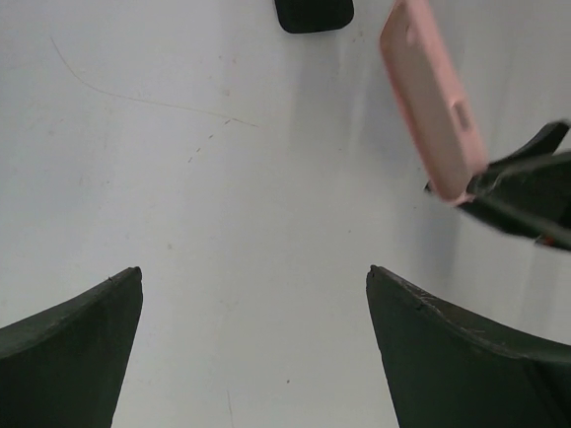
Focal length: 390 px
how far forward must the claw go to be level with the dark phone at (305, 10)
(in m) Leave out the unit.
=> 0.279
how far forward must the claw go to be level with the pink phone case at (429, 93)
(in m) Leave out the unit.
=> 0.167
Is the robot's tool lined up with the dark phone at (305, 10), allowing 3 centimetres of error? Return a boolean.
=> false
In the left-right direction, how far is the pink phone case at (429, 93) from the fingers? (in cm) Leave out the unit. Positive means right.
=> +12.7
